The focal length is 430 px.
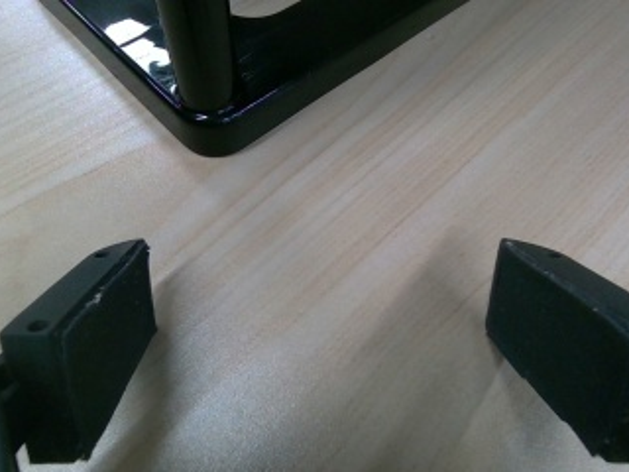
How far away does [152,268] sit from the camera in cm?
10.7

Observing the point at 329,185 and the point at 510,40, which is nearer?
the point at 329,185

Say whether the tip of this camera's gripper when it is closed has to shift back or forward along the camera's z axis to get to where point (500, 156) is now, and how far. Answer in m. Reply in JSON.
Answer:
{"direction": "forward", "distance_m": 0.019}

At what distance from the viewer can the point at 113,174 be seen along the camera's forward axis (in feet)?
0.391

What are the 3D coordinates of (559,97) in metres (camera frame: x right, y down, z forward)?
(0.080, -0.046, 0.147)

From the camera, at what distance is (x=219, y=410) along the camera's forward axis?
0.304 feet

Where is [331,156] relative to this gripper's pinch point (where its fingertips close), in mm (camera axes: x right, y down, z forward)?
(5, -31, 14)

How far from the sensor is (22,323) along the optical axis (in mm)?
58

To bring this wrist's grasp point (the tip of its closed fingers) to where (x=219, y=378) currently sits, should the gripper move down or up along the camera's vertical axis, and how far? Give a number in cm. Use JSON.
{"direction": "down", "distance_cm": 2.5}

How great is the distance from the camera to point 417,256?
11.4 centimetres

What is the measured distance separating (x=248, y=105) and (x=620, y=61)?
133 mm

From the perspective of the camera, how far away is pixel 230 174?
0.122 metres

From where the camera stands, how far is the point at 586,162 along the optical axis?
0.439 ft

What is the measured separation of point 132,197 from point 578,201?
126 millimetres

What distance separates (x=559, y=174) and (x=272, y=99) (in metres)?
0.087

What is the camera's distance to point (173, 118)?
0.120 meters

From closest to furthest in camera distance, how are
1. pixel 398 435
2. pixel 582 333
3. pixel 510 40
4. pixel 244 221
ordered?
pixel 582 333, pixel 398 435, pixel 244 221, pixel 510 40

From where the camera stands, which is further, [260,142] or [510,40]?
[510,40]

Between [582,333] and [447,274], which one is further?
[447,274]

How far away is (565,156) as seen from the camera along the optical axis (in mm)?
134

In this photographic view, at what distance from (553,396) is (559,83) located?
0.116 m

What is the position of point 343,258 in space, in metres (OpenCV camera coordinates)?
(0.007, 0.006, 0.112)

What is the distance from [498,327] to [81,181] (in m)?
0.115

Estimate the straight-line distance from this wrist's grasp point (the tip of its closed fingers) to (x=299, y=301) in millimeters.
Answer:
13

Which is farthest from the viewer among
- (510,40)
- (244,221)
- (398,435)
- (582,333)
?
(510,40)

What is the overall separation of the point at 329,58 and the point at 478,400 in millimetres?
102

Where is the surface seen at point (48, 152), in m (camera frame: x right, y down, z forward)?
(-0.080, -0.025, 0.121)
